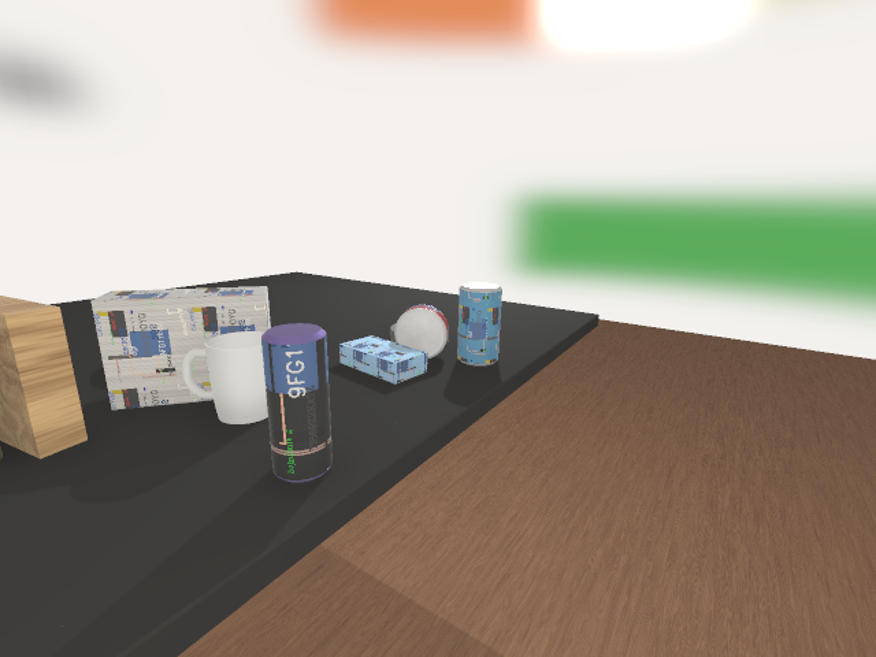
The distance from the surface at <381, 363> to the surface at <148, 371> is 28 centimeters.
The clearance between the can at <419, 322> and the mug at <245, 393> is 22 centimeters.
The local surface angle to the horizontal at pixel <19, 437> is 90°.
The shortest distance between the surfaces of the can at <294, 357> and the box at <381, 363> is 19 centimeters.
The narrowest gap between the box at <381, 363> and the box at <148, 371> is 10 centimeters.
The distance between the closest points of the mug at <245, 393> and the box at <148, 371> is 1 centimeter.
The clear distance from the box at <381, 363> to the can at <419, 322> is 1 centimeter.
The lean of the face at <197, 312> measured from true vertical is 0°.
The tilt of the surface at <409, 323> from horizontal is 89°.
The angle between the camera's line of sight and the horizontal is 15°.
